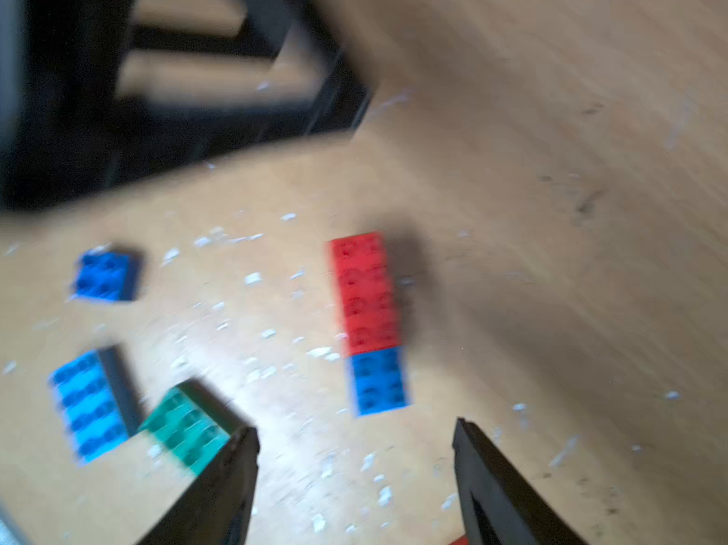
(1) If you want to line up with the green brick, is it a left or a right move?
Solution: left
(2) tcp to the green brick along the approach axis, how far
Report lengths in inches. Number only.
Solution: 3
